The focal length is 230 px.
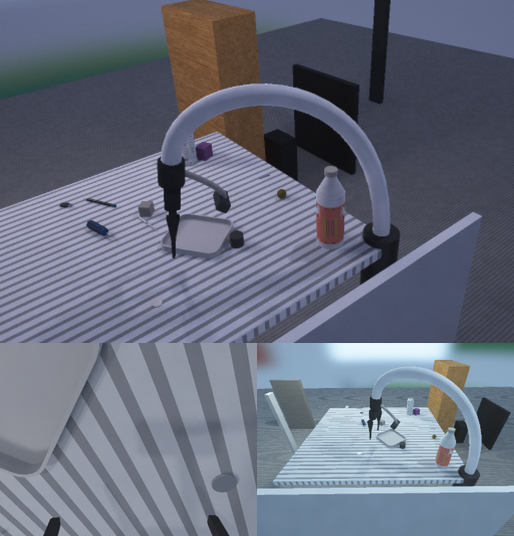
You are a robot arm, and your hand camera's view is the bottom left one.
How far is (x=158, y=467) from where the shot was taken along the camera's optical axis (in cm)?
22.6

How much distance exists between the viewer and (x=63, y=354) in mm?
166

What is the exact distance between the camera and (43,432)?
206mm

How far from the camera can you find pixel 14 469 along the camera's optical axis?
0.22m

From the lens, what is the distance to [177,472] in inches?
9.02

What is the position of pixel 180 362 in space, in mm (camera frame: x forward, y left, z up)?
(168, -38, 55)

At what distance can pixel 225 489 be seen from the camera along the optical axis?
23.6 cm

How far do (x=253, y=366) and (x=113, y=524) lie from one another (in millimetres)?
222

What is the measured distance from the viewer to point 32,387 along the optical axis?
18.2cm

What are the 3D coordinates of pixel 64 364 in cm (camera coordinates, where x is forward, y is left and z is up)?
(17.0, 4.7, 5.5)

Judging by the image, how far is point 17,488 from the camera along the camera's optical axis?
0.836 ft

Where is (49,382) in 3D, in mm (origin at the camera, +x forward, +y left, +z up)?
(179, 61, 44)

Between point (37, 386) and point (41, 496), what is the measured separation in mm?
134

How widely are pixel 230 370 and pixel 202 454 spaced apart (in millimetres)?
79

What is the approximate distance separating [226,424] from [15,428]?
0.18 meters

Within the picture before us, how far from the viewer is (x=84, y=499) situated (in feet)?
0.85

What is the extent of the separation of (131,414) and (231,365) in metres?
0.08
